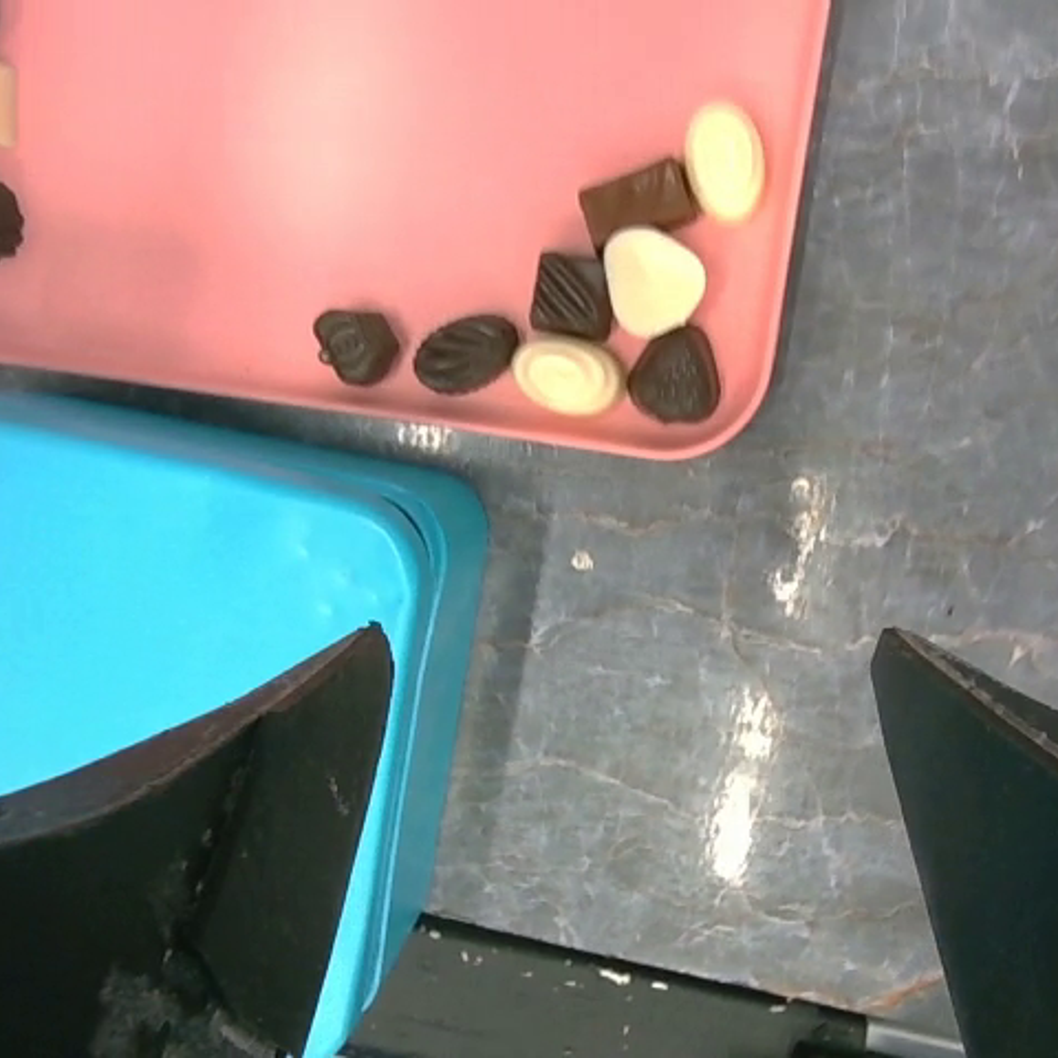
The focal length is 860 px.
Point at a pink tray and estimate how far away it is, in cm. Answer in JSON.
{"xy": [232, 170], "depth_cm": 29.4}
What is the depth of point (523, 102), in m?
0.284
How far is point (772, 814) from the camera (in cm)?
31.8
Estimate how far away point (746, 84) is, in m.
0.278
